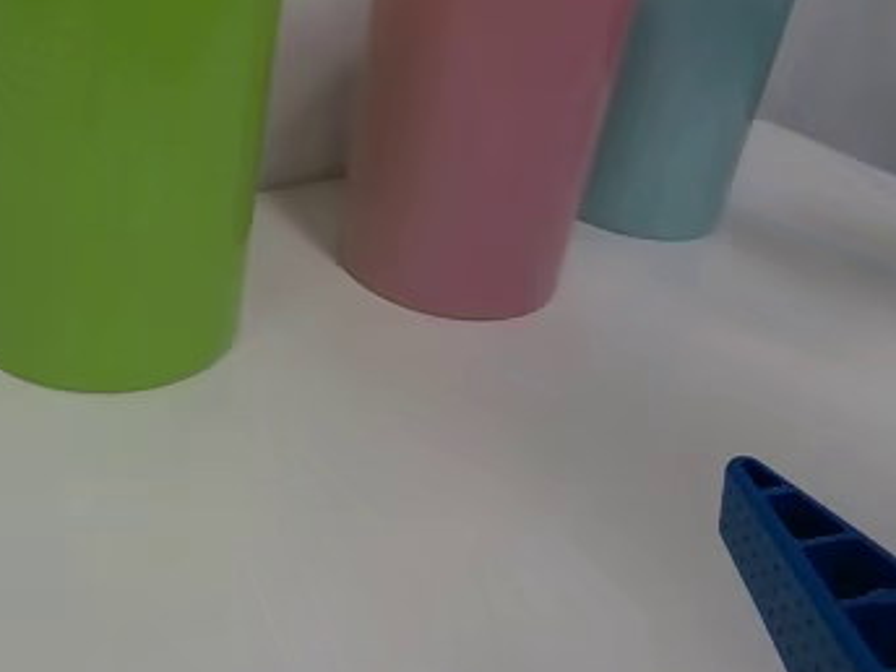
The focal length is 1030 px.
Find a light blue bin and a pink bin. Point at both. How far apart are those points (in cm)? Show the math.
Light blue bin: pixel (709, 22), depth ~ 65.5 cm
Pink bin: pixel (488, 79), depth ~ 52.5 cm
Difference across the image ~ 16.8 cm
Depth difference = 65.5 - 52.5 = 13.0 cm
Straight-line distance = sqrt(difference across the image**2 + depth difference**2) = sqrt(16.8**2 + 13.0**2) = 21.2 cm
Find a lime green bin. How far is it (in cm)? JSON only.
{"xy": [110, 89], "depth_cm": 42.3}
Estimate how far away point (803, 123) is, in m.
1.145
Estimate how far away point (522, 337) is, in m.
0.586
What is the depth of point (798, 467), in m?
0.494
